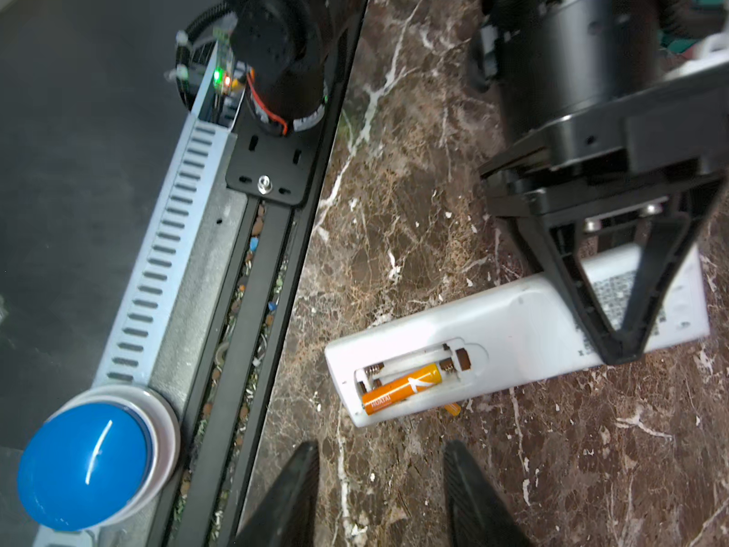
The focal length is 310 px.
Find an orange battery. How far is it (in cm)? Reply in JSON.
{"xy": [390, 394], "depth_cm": 16.0}
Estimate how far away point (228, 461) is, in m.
0.248
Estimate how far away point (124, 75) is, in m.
0.276
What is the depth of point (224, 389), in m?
0.252
